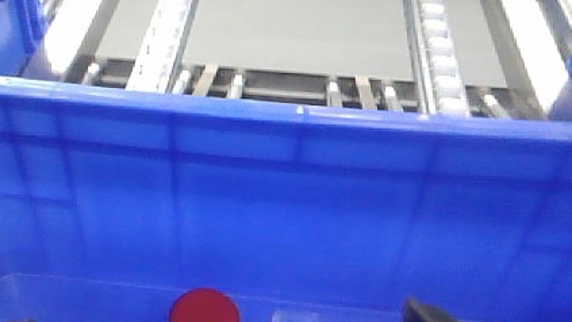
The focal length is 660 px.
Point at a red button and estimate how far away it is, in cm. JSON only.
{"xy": [204, 317], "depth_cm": 35.5}
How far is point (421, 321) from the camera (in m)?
0.106
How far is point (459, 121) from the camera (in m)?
0.338
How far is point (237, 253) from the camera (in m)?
0.419
